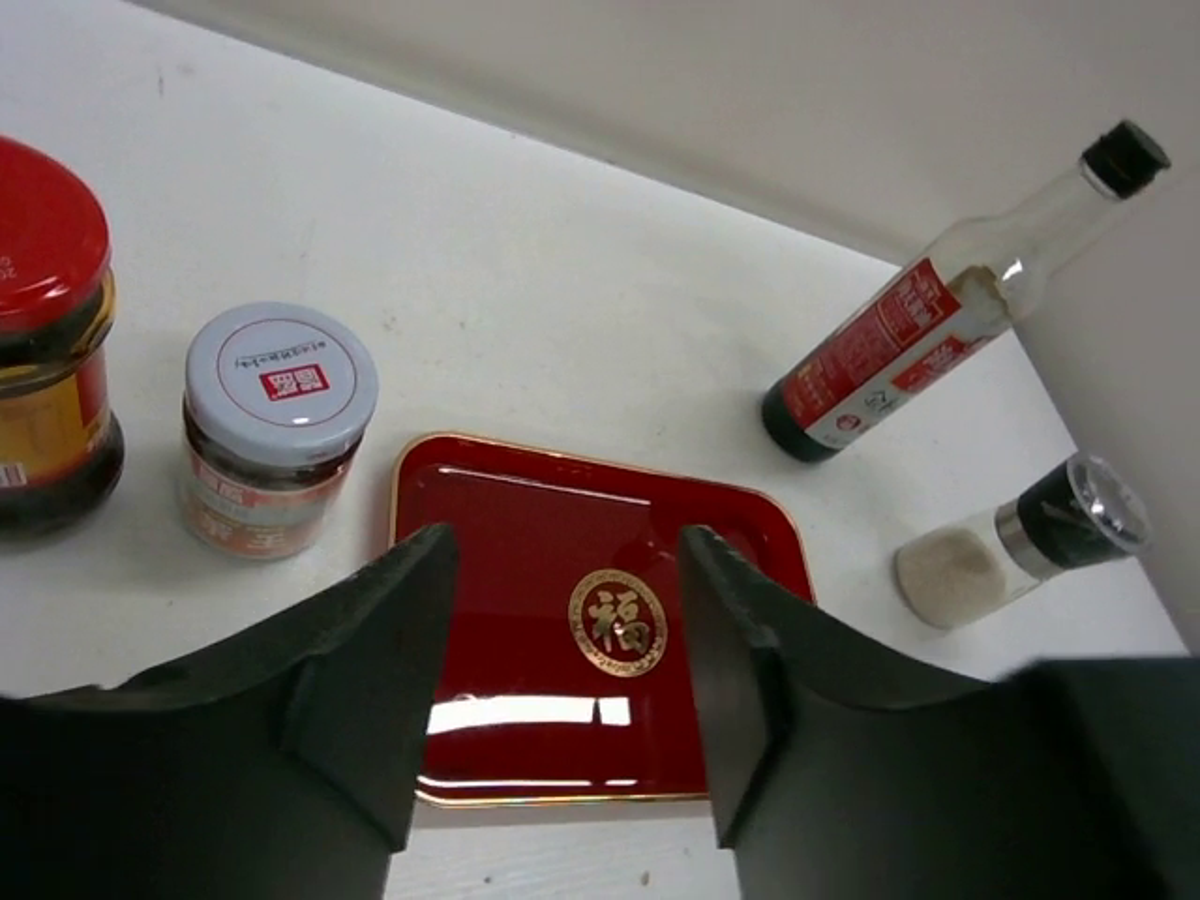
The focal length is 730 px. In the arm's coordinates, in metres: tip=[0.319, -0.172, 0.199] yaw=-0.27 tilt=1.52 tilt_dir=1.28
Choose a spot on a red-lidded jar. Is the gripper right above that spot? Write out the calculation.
Red-lidded jar: pixel (38, 359)
Spot straight below the gripper: (354, 754)
Gap right in the image ≈ -0.122 m
Gap up in the image ≈ 0.063 m
Image right, in the arm's axes = (cos(yaw), sin(yaw)) = (cos(-0.27), sin(-0.27)) = (0.964, -0.267)
Image up, in the arm's axes = (-sin(yaw), cos(yaw)) = (0.267, 0.964)
Move = gap right * image right + gap up * image up = -0.122 * (0.964, -0.267) + 0.063 * (0.267, 0.964) = (-0.101, 0.093) m
New position = tip + move = (0.319, -0.172) + (-0.101, 0.093) = (0.218, -0.079) m
Length of the move = sqrt((-0.101)^2 + 0.093^2) = 0.137 m
Lined up (within 0.02 m)? 0.137 >= 0.02, so no
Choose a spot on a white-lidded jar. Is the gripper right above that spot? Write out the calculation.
White-lidded jar: pixel (274, 432)
Spot straight below the gripper: (354, 754)
Gap right in the image ≈ -0.060 m
Gap up in the image ≈ 0.071 m
Image right, in the arm's axes = (cos(yaw), sin(yaw)) = (cos(-0.27), sin(-0.27)) = (0.964, -0.267)
Image up, in the arm's axes = (-sin(yaw), cos(yaw)) = (0.267, 0.964)
Move = gap right * image right + gap up * image up = -0.060 * (0.964, -0.267) + 0.071 * (0.267, 0.964) = (-0.039, 0.084) m
New position = tip + move = (0.319, -0.172) + (-0.039, 0.084) = (0.280, -0.088) m
Length of the move = sqrt((-0.039)^2 + 0.084^2) = 0.093 m
Lined up (within 0.02 m)? 0.093 >= 0.02, so no
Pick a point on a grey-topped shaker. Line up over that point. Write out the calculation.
Grey-topped shaker: pixel (1022, 544)
Spot straight below the gripper: (354, 754)
Gap right in the image ≈ 0.333 m
Gap up in the image ≈ 0.134 m
Image right, in the arm's axes = (cos(yaw), sin(yaw)) = (cos(-0.27), sin(-0.27)) = (0.964, -0.267)
Image up, in the arm's axes = (-sin(yaw), cos(yaw)) = (0.267, 0.964)
Move = gap right * image right + gap up * image up = 0.333 * (0.964, -0.267) + 0.134 * (0.267, 0.964) = (0.357, 0.040) m
New position = tip + move = (0.319, -0.172) + (0.357, 0.040) = (0.676, -0.132) m
Length of the move = sqrt(0.357^2 + 0.040^2) = 0.359 m
Lined up to begin with (within 0.02 m)? 0.359 >= 0.02, so no
